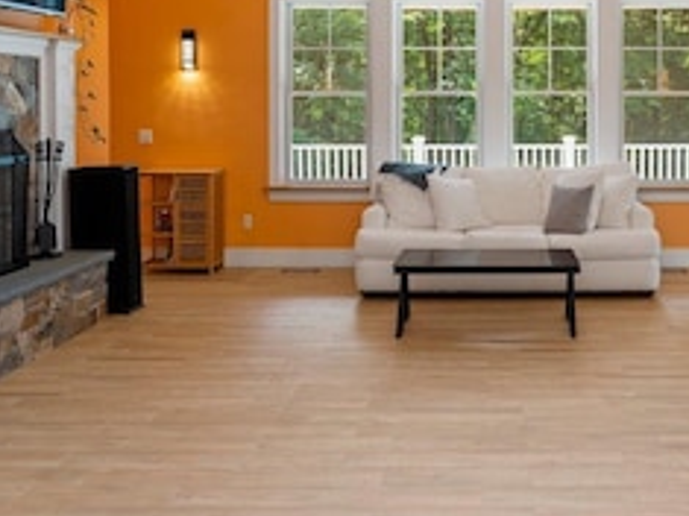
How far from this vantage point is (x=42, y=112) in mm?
6297

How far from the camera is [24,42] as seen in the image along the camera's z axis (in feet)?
19.4

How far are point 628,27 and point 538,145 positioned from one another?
1.33 metres

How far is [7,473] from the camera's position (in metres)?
3.82

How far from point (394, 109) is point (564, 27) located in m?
1.68

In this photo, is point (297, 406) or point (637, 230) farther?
point (637, 230)

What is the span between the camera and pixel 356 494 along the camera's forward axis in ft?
11.0

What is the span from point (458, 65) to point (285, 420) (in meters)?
4.48

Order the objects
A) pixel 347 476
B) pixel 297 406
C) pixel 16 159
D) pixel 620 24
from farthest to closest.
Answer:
pixel 620 24
pixel 16 159
pixel 297 406
pixel 347 476

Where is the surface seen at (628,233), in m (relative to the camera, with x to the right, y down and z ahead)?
(2.11, -0.18, 6.39)

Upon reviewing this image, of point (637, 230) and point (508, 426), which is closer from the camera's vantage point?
point (508, 426)

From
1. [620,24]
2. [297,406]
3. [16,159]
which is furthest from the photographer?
[620,24]

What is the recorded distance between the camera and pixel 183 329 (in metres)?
6.03

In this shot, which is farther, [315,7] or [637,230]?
[315,7]

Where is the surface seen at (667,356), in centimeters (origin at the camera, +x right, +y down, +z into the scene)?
(180, 55, 484)

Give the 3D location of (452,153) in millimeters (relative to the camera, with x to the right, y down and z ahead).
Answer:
(979, -935, 7907)

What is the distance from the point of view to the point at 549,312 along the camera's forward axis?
19.8 feet

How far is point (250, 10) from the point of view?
313 inches

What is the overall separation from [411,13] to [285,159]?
1.71m

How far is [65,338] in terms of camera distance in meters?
5.84

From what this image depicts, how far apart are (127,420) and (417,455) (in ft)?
4.59

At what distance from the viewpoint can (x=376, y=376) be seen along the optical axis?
4784 mm

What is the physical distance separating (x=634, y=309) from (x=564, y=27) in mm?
2822
